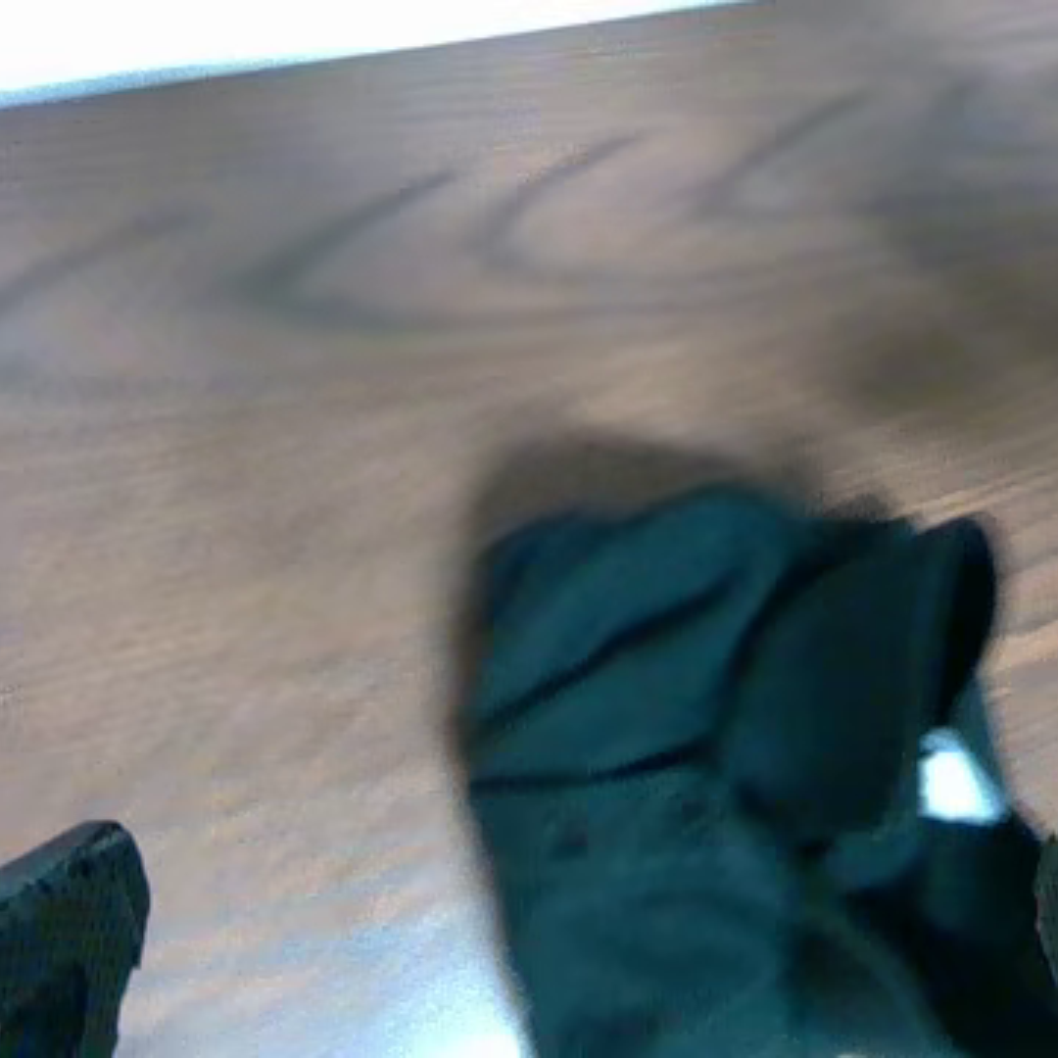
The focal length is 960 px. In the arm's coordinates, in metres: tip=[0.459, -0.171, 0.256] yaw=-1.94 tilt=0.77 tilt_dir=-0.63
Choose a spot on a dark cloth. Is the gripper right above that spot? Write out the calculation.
Dark cloth: at (736, 642)
Where the gripper would land: (412, 822)
Gap right in the picture ≈ 0.096 m
Gap up in the picture ≈ 0.057 m
Picture right, in the arm's axes = (cos(yaw), sin(yaw)) = (cos(-1.94), sin(-1.94)) = (-0.361, -0.933)
Picture up, in the arm's axes = (-sin(yaw), cos(yaw)) = (0.933, -0.361)
Move = gap right * picture right + gap up * picture up = 0.096 * (-0.361, -0.933) + 0.057 * (0.933, -0.361) = (0.019, -0.110) m
Target = tip + move = (0.459, -0.171) + (0.019, -0.110) = (0.478, -0.281) m
Distance to move = sqrt(0.019^2 + (-0.110)^2) = 0.112 m
Lined up (within 0.02 m)? 0.112 >= 0.02, so no
